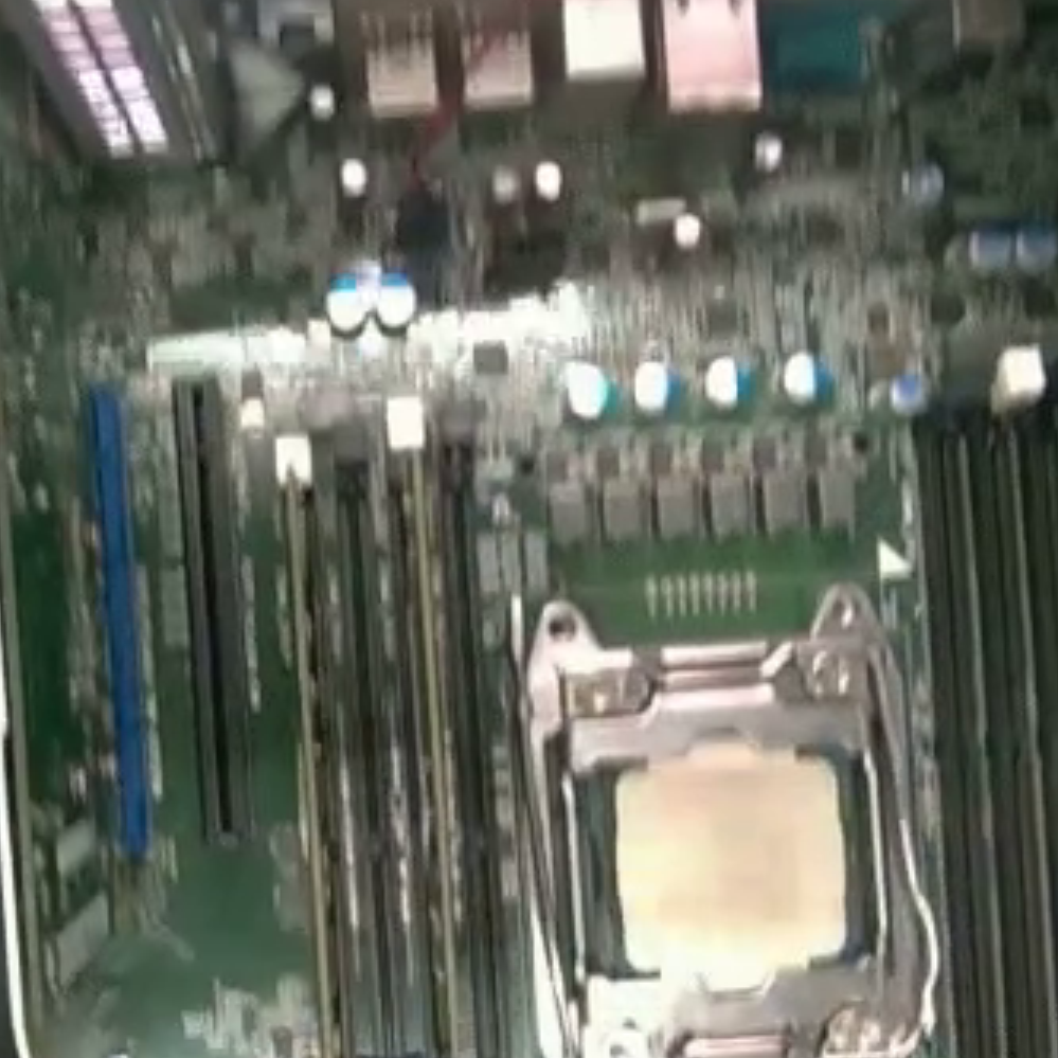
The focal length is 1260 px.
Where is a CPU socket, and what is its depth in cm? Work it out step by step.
Position in the image: (732, 916)
Edge pixels: (531, 850), (912, 829)
Size in pixels = sqrt((912 - 531)^2 + (850 - 829)^2) = 382 px
Physical size: about 7.4 cm
Distance = focal length * physical size / size in pixels = 1260 * 7.4 / 382 = 24.4 cm
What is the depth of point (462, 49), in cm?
23.5
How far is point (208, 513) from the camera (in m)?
0.246
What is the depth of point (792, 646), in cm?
24.4
